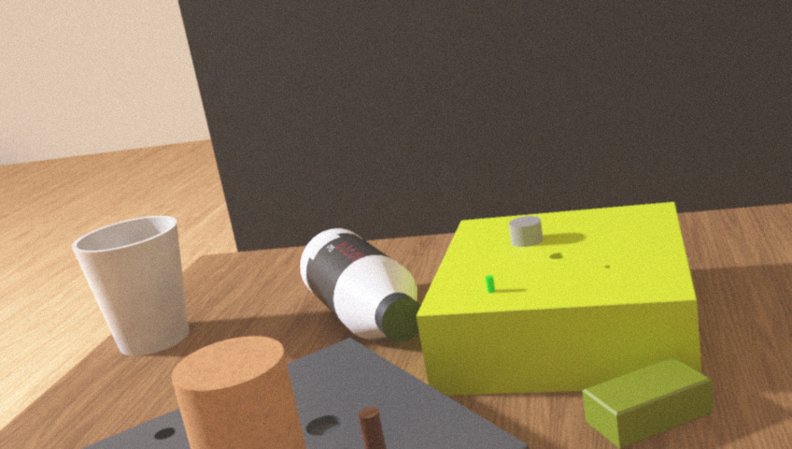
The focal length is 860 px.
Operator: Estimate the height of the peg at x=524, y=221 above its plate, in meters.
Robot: 0.014 m
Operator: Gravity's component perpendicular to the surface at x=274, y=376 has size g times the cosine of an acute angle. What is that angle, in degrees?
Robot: 90 degrees
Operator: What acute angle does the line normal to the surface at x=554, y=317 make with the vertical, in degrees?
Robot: 90 degrees
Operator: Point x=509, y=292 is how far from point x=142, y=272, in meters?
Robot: 0.276 m
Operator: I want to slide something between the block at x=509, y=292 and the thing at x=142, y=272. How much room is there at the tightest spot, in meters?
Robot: 0.207 m
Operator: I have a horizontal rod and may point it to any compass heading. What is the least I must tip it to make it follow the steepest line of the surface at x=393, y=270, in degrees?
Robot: 40 degrees
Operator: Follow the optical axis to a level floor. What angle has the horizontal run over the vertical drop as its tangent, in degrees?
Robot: 72 degrees
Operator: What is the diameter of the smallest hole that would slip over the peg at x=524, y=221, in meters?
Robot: 0.022 m
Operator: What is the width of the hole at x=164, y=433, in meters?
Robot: 0.012 m
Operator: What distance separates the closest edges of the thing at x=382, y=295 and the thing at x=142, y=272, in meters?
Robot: 0.091 m
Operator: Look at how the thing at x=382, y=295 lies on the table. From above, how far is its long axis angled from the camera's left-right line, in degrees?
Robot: 67 degrees
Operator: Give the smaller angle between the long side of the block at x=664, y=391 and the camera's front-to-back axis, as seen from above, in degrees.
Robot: 72 degrees
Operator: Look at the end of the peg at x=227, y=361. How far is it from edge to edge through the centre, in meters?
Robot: 0.048 m
